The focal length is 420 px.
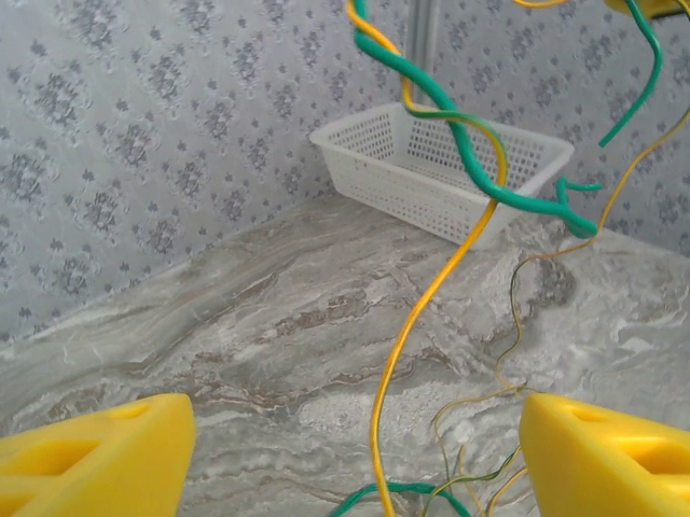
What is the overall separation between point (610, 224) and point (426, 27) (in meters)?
0.474

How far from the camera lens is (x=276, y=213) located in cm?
70.3

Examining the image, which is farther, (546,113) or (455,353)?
(546,113)

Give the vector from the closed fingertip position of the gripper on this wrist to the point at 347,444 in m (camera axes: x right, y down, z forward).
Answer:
(-0.004, 0.126, 0.274)

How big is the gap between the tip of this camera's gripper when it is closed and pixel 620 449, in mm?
50

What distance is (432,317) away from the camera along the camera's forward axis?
0.495 meters

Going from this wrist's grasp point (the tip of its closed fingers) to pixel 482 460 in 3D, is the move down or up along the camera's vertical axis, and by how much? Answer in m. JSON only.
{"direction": "down", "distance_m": 0.135}

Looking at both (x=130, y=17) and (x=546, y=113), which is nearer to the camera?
(x=130, y=17)

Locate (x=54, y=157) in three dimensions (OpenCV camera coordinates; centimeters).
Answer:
(-31.0, -10.6, 43.9)

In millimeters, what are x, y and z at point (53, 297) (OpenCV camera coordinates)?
(-351, 46, 494)

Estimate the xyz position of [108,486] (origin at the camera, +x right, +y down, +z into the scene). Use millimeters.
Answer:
(-37, 35, 64)

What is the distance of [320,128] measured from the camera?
0.702 metres

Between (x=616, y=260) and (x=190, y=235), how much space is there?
59.9 centimetres

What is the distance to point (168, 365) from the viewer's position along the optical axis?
1.435 ft

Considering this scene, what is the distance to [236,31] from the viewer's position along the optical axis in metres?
0.531

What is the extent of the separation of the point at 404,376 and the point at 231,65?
1.446 ft

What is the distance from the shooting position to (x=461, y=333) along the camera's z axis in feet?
1.554

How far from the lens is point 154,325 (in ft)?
1.582

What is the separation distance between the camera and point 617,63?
0.605 m

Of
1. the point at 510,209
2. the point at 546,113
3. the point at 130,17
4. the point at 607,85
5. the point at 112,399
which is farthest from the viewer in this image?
the point at 546,113

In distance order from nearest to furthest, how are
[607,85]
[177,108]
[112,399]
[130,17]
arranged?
[112,399] < [130,17] < [177,108] < [607,85]

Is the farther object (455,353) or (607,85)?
(607,85)

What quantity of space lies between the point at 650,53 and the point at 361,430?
626mm

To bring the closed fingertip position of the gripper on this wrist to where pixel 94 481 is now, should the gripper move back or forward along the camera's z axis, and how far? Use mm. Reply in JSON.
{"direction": "back", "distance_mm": 32}

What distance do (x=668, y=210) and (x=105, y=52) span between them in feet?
2.571

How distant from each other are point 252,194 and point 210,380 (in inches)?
12.68

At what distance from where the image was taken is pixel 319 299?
1.700 feet
